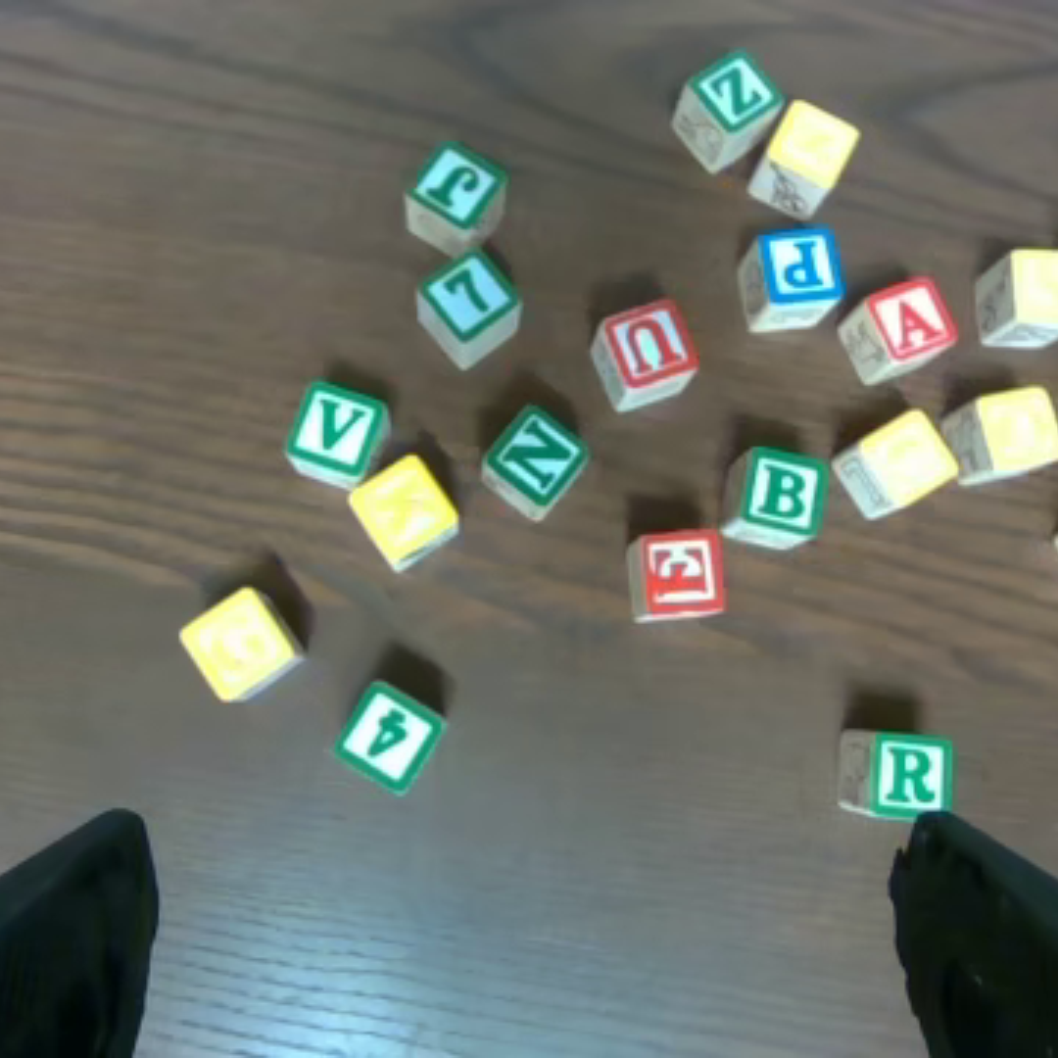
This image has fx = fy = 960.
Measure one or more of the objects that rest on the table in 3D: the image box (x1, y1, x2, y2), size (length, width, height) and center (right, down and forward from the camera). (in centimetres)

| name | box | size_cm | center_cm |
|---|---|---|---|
| green letter cube | [720, 447, 826, 550] | [3.5, 3.4, 3.0] | [9.3, -1.0, 37.4] |
| green letter cube | [417, 250, 520, 370] | [3.3, 3.3, 3.0] | [-2.4, -8.3, 37.8] |
| yellow cube | [832, 409, 958, 520] | [3.4, 3.0, 3.1] | [14.2, -2.3, 38.0] |
| red letter cube | [591, 300, 699, 411] | [3.4, 3.4, 3.0] | [4.4, -6.6, 38.0] |
| green letter cube | [406, 141, 508, 256] | [3.4, 3.4, 3.0] | [-2.8, -12.9, 38.6] |
| red letter cube | [838, 279, 958, 385] | [3.4, 3.3, 3.0] | [14.8, -7.8, 38.9] |
| yellow cube | [746, 100, 861, 217] | [3.3, 3.1, 3.1] | [11.3, -15.1, 39.9] |
| green letter cube | [673, 50, 785, 173] | [3.4, 3.3, 3.1] | [8.3, -17.2, 40.1] |

